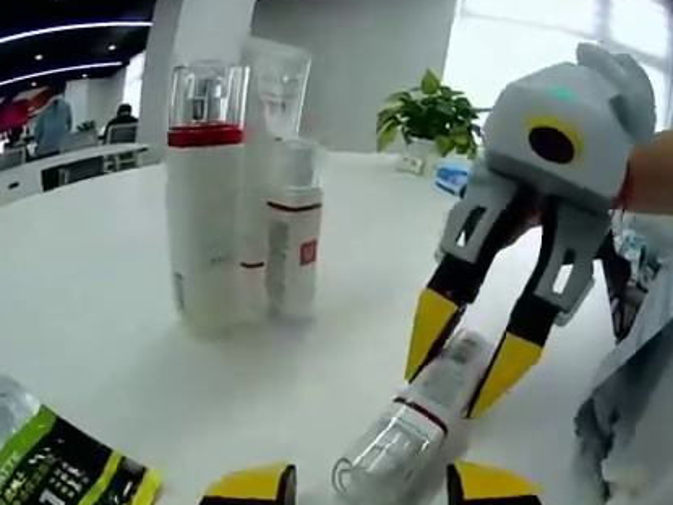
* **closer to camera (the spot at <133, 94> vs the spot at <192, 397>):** The spot at <192, 397>
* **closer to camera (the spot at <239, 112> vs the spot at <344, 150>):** The spot at <239, 112>
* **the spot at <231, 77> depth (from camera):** 7 inches
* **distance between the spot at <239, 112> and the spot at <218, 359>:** 5 inches
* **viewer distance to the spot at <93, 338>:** 7 inches
